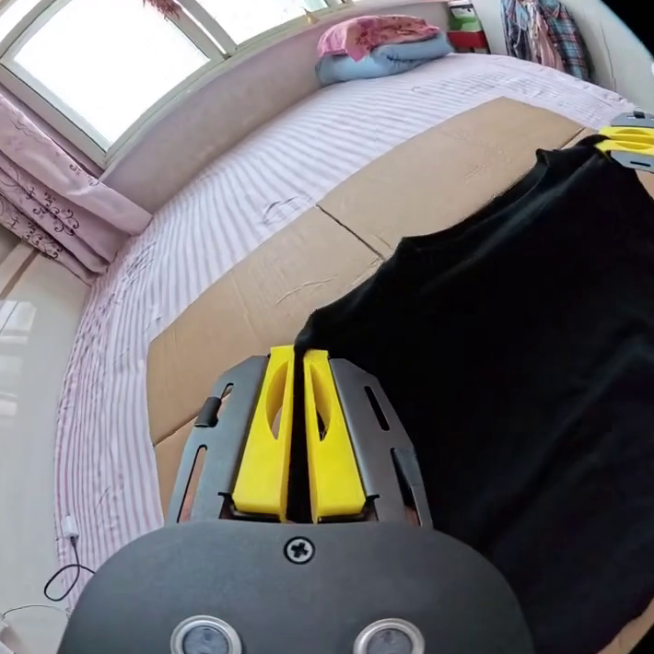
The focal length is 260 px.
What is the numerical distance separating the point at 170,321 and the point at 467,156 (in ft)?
2.932

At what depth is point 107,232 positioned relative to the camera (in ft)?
4.283

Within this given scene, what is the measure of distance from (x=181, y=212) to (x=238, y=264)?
0.915m

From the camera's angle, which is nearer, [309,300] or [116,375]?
[309,300]

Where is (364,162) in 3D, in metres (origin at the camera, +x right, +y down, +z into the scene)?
(0.118, -0.471, 0.667)

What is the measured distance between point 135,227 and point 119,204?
19.9 centimetres

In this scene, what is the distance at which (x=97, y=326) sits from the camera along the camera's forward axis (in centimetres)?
95.5

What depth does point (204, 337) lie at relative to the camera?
53.2 cm

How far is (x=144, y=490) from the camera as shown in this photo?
409mm

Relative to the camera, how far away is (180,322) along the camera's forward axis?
0.608 meters

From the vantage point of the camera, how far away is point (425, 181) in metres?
0.496

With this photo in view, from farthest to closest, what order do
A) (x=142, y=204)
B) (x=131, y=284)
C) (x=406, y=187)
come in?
(x=142, y=204), (x=131, y=284), (x=406, y=187)

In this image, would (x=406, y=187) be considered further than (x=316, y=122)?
No

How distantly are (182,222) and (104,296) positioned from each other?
2.110ft

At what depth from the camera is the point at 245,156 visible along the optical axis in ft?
3.900

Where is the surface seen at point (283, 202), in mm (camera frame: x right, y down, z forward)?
(-124, -382, 734)

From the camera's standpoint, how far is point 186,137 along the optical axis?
132.1 cm

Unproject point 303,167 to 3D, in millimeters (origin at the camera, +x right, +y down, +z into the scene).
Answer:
(-66, -557, 809)

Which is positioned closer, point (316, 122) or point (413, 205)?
point (413, 205)

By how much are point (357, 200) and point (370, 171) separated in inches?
4.58

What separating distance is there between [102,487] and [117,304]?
2.738 ft

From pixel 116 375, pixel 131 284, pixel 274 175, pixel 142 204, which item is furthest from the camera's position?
pixel 142 204

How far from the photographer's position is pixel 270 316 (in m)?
0.480
